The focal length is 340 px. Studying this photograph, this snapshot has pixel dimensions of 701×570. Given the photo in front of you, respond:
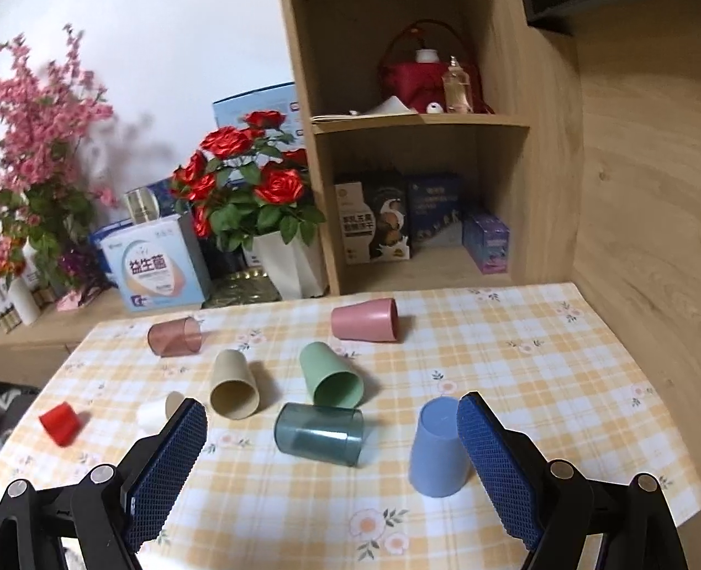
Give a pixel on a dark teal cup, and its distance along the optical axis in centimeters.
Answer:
(321, 435), 34.5 centimeters

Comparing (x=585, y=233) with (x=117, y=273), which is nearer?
(x=585, y=233)

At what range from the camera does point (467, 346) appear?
53.5cm

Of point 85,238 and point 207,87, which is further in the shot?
point 85,238

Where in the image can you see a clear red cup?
(174, 336)

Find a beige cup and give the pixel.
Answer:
[234,385]

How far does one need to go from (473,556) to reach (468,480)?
95 mm

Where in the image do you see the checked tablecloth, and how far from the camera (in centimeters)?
(528,355), 49.3 centimeters

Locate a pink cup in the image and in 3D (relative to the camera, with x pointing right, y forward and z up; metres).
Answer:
(367, 320), at (0.027, 0.546, -0.056)

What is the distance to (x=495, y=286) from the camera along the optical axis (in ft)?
2.422

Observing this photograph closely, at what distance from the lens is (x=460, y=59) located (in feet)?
2.337

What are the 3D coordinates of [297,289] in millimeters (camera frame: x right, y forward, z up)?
(-116, 746, -10)

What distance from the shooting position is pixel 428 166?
0.906 m

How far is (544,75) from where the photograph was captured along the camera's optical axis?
477 millimetres

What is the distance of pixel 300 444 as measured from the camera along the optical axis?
1.155ft

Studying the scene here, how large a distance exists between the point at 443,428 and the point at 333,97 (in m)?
0.828

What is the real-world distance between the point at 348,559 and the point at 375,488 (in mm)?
92

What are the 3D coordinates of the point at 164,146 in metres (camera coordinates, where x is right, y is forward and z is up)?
(-0.579, 0.909, 0.456)

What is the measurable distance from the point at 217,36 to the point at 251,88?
0.692ft

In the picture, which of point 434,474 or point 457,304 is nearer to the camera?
point 434,474

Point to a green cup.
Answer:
(332,377)

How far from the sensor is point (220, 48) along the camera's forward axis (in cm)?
76.5

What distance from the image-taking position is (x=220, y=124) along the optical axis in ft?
2.653
